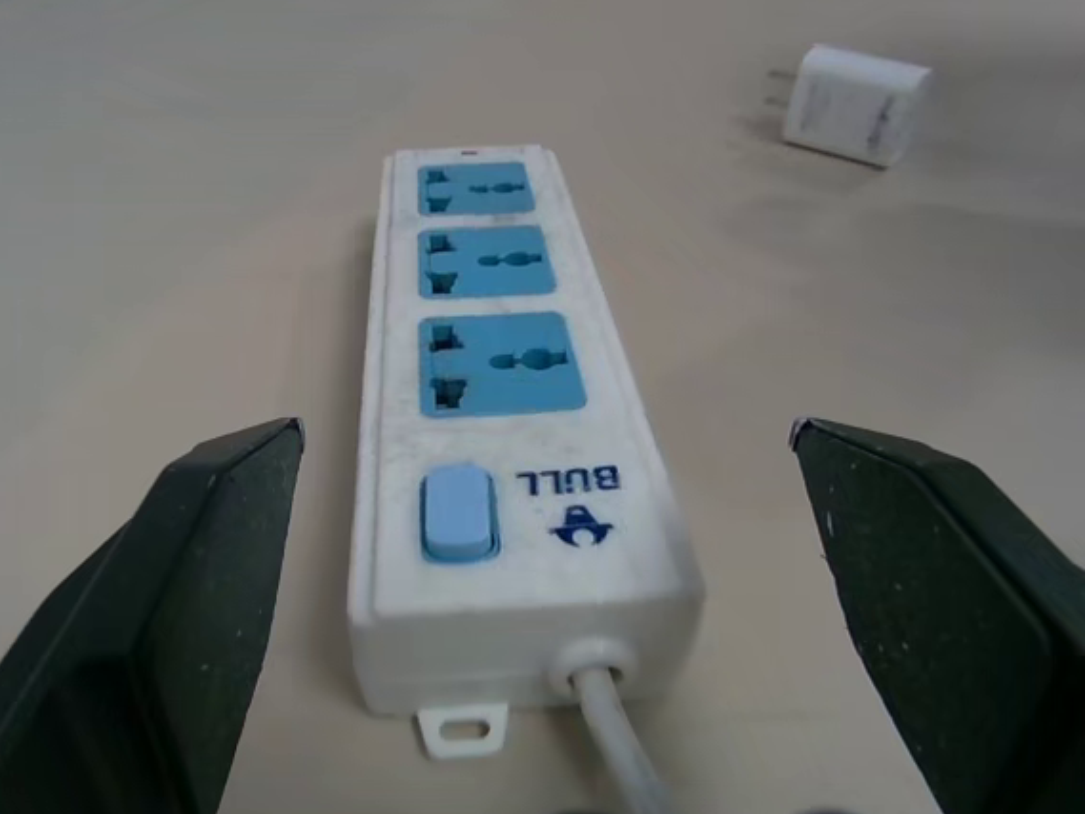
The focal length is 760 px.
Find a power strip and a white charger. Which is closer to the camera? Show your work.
Power strip: pixel (523, 561), depth ≈ 11.4 cm
White charger: pixel (853, 103), depth ≈ 28.5 cm
Compare the depths: 11.4 < 28.5
Closer to the camera: power strip
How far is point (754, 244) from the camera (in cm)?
24.6
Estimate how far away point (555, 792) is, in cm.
12.1
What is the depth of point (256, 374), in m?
0.201
